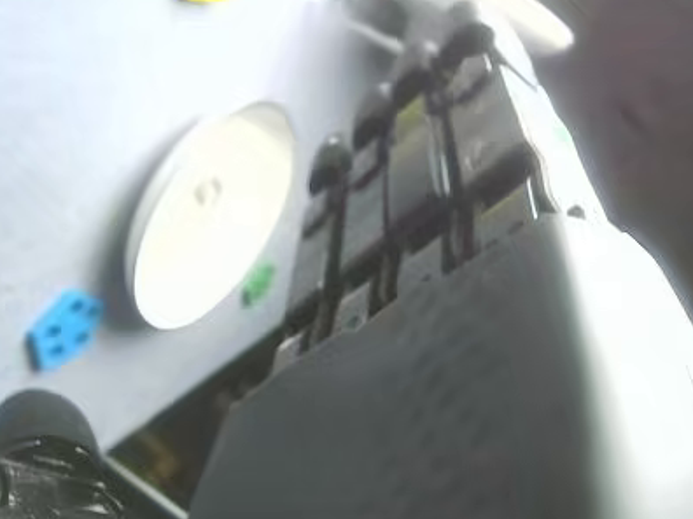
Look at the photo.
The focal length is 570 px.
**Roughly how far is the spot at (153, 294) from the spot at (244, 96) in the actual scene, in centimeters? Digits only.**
16.1

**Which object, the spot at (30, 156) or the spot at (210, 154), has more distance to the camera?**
spot at (210, 154)

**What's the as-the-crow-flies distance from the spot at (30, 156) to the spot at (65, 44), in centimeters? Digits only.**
5.8

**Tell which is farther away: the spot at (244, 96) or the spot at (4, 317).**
spot at (244, 96)

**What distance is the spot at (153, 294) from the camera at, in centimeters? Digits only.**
39.7

